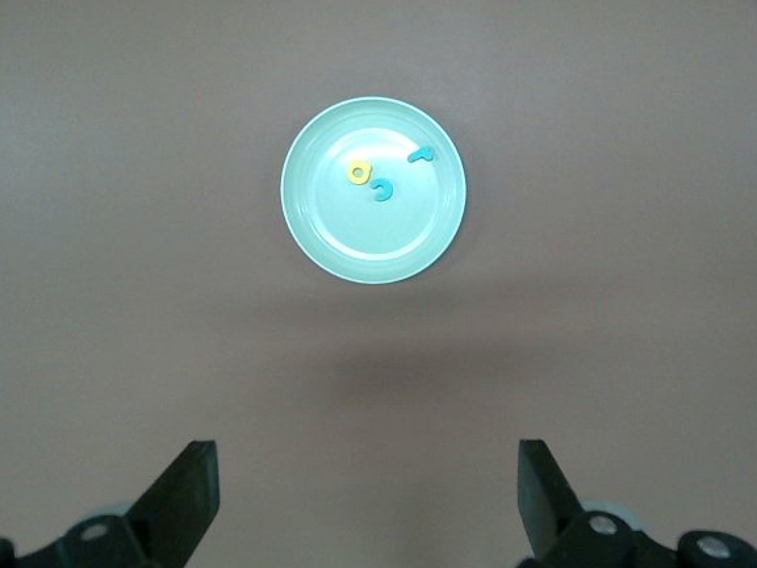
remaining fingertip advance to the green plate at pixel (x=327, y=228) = 16.2 inches.
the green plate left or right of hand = Left.
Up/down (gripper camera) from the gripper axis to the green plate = Up.
